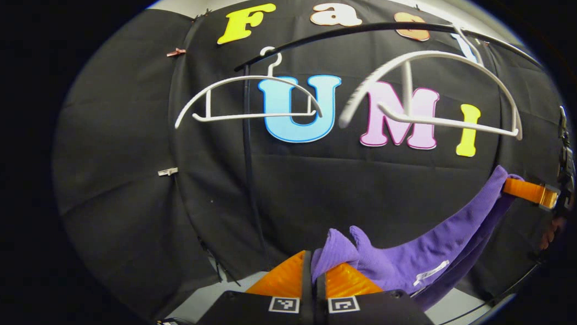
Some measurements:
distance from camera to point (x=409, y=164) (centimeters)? 54.2cm.
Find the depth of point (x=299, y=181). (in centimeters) I'd say 71.2cm.
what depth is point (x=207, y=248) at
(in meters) 0.859m or so.
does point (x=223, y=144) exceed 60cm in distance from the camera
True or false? true
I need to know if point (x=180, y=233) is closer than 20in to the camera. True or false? false
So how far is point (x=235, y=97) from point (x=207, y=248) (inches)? That's roughly 37.1in.
